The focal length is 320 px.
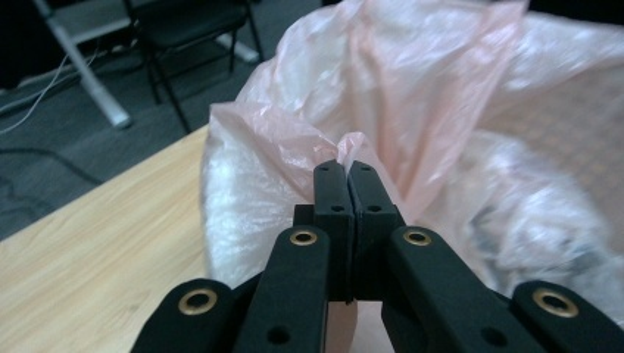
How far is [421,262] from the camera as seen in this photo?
0.209 feet

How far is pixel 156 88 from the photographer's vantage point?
1455 millimetres

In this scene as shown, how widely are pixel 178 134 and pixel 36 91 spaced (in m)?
0.88

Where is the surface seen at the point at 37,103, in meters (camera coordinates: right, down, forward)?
(-1.363, -0.362, 1.578)

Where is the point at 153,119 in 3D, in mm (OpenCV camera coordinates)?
(-725, -261, 1468)

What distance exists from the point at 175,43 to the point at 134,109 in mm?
590

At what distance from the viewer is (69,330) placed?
336 millimetres

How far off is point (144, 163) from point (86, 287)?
19.0cm

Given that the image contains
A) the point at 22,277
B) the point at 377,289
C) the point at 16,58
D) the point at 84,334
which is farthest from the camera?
the point at 16,58

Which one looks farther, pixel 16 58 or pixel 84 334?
pixel 16 58

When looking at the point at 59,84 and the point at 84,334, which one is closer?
the point at 84,334

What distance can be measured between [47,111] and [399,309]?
1988 millimetres

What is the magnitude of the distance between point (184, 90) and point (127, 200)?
4.171 feet

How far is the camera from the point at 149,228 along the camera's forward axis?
41.3cm

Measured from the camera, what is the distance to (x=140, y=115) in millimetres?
1492

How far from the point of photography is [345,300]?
0.08 metres

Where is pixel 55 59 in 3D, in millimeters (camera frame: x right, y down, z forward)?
(-1360, -622, 1683)

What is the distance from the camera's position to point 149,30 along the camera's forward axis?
1.11 metres

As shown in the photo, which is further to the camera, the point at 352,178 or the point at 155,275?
the point at 155,275

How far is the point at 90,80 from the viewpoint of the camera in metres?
1.53

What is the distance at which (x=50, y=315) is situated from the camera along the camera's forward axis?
1.137 feet

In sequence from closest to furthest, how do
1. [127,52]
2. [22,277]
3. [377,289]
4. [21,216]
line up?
[377,289] < [22,277] < [21,216] < [127,52]

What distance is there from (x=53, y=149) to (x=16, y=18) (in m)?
0.70
